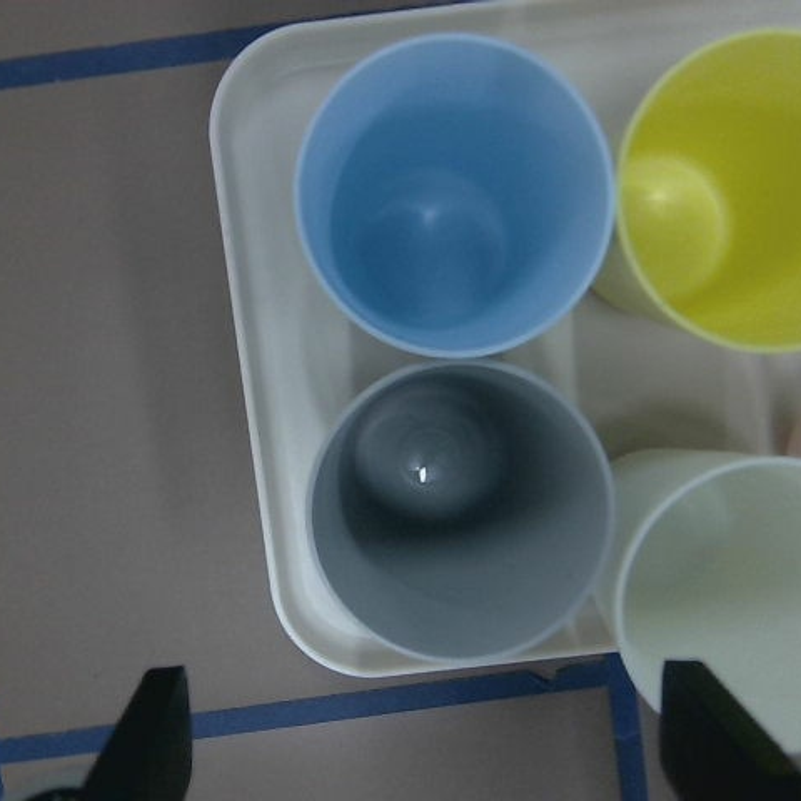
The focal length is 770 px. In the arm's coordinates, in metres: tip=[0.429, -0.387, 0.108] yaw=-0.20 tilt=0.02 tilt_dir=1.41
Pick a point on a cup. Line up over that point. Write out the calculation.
Cup: at (463, 511)
Going straight down, the gripper lands at: (406, 602)
Offset right in the image ≈ 0.022 m
Offset up in the image ≈ 0.013 m
Image right, in the arm's axes = (cos(yaw), sin(yaw)) = (cos(-0.20), sin(-0.20)) = (0.980, -0.199)
Image up, in the arm's axes = (-sin(yaw), cos(yaw)) = (0.199, 0.980)
Move = offset right * image right + offset up * image up = 0.022 * (0.980, -0.199) + 0.013 * (0.199, 0.980) = (0.024, 0.008) m
Target = tip + move = (0.429, -0.387) + (0.024, 0.008) = (0.453, -0.379) m
Distance to move = sqrt(0.024^2 + 0.008^2) = 0.025 m
Lined up to begin with (within 0.02 m)? 0.025 >= 0.02, so no
